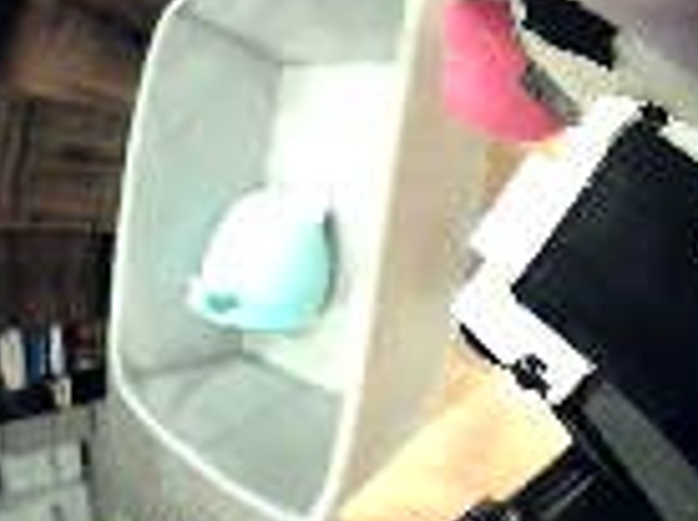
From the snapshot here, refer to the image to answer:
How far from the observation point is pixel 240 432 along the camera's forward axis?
10.76 inches

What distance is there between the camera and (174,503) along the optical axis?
1.887 meters

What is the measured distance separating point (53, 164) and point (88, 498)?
2.729m

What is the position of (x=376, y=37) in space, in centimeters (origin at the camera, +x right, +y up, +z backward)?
(2.2, 17.9, -28.0)

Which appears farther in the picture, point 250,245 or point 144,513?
point 144,513

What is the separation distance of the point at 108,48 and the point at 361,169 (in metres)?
0.828

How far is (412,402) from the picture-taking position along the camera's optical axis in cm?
24.9

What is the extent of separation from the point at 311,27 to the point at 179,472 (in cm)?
224.1

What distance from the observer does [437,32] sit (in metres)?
0.172

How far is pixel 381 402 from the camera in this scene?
0.202 m

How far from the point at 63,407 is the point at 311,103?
8.885ft

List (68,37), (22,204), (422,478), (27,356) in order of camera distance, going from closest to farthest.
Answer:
(422,478) → (68,37) → (22,204) → (27,356)

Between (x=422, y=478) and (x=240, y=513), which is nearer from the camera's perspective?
(x=422, y=478)

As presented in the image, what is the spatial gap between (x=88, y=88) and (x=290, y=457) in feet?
3.123

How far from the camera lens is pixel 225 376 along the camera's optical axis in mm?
350

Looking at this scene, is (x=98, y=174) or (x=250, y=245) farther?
(x=98, y=174)

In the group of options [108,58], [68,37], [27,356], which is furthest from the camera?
[27,356]

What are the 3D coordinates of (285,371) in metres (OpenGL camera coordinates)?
(-0.063, -0.111, -0.373)

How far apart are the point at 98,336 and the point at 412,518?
2.563m

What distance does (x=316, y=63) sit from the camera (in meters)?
0.349

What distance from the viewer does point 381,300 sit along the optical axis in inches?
6.85

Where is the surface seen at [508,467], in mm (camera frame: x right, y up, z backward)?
(130, -172, -278)

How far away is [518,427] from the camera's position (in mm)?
275
